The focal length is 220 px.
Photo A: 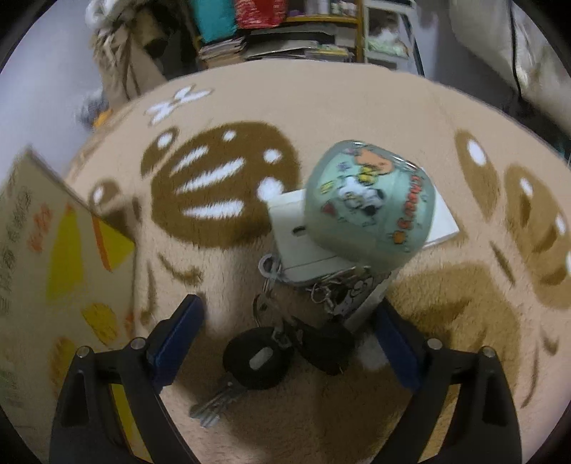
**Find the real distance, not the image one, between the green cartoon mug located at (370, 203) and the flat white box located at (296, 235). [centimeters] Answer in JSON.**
{"value_cm": 4.0}

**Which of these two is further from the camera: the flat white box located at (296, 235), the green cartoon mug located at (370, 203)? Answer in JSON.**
{"value": "flat white box"}

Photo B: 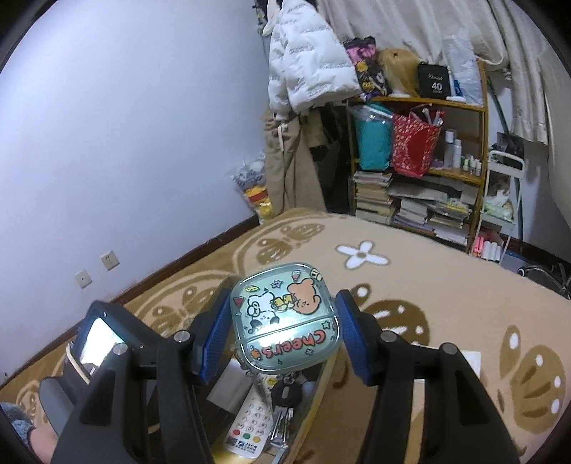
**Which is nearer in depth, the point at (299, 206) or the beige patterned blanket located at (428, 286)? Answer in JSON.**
{"value": "beige patterned blanket located at (428, 286)"}

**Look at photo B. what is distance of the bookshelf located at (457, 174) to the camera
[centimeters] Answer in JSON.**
{"value_cm": 73.5}

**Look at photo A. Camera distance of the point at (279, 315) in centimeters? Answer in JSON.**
{"value_cm": 10.6}

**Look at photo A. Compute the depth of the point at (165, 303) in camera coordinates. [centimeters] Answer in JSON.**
{"value_cm": 11.7}

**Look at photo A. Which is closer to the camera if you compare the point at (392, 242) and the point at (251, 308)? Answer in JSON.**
{"value": "point at (392, 242)"}

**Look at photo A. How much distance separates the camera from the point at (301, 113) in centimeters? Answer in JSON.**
{"value_cm": 17.1}

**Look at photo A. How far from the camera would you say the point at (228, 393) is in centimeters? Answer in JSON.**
{"value_cm": 9.1}

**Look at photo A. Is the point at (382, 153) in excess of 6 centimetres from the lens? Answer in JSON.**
{"value": true}

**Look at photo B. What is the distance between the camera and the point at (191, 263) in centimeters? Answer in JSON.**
{"value_cm": 122.5}

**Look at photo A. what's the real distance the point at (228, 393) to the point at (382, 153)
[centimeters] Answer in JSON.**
{"value_cm": 14.1}

